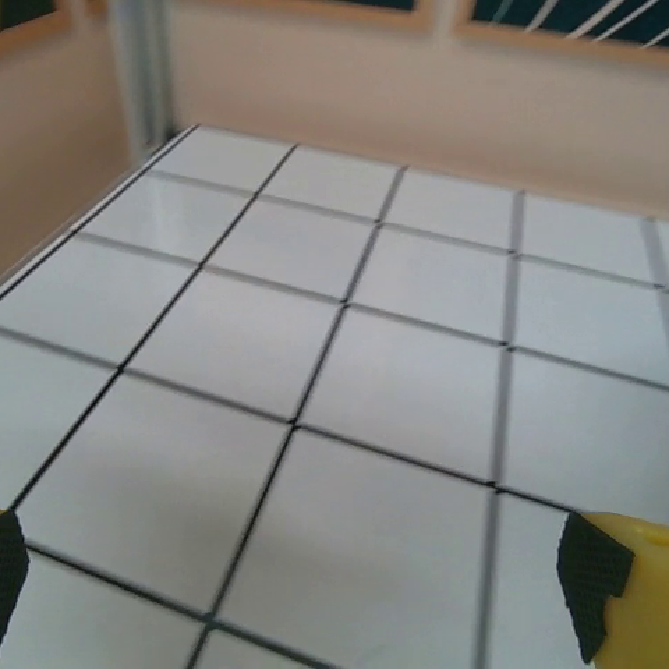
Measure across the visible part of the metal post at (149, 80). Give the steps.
Real size ~ 5.0 cm
Edges: (120, 83), (172, 79)
Size in the image = sqrt((172 - 120)**2 + (83 - 79)**2) = 52 px
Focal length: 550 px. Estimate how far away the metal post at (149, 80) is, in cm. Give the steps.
Depth = focal length * real size / size in the image = 550 * 5.0 / 52 = 52.9 cm
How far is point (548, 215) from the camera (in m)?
0.437
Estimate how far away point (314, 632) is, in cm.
20.7
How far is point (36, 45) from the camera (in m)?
0.397
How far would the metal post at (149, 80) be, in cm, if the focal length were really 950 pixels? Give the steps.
Depth = focal length * real size / size in the image = 950 * 5.0 / 52 = 91.3 cm
